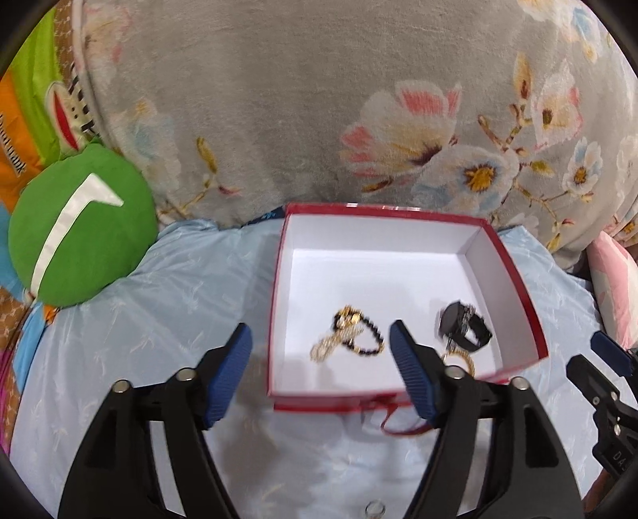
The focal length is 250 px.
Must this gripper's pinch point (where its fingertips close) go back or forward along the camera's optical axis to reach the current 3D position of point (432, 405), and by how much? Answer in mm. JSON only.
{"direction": "back", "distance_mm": 68}

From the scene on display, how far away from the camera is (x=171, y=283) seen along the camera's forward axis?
34.5 cm

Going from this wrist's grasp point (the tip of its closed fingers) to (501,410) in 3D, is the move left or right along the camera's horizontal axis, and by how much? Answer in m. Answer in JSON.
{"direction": "right", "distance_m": 0.064}

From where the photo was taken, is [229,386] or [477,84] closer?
[229,386]

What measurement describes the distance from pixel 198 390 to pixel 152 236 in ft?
1.570

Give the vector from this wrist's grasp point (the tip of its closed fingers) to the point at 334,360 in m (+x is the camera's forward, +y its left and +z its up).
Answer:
(0.147, -0.019, -0.087)

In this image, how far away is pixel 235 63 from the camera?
236mm

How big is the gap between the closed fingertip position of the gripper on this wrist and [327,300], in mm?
206

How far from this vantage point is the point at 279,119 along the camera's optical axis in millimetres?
310

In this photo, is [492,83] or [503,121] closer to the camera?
[492,83]

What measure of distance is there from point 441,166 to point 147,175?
0.552m

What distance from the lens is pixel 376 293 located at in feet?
1.133

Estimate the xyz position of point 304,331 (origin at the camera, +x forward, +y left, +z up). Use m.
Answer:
(0.302, 0.018, -0.093)

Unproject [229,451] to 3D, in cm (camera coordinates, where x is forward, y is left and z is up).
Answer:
(18.6, 9.4, -20.3)

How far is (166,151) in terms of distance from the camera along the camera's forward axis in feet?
1.104

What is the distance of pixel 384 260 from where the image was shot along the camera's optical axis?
1.265ft

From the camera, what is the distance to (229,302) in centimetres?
33.3

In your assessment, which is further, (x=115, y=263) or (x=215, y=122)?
(x=115, y=263)

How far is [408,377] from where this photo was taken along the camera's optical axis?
86 mm

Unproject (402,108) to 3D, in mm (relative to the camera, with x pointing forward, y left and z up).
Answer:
(282, -117, 210)

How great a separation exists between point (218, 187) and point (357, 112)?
10.55 inches

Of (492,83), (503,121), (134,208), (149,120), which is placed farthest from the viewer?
(134,208)

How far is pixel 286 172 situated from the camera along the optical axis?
1.272ft

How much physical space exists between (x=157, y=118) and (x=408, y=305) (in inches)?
19.38

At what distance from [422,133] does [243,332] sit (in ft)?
1.176

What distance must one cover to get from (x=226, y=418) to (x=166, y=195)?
41.9 centimetres

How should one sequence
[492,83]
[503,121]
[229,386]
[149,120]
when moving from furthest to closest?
[149,120] → [503,121] → [492,83] → [229,386]
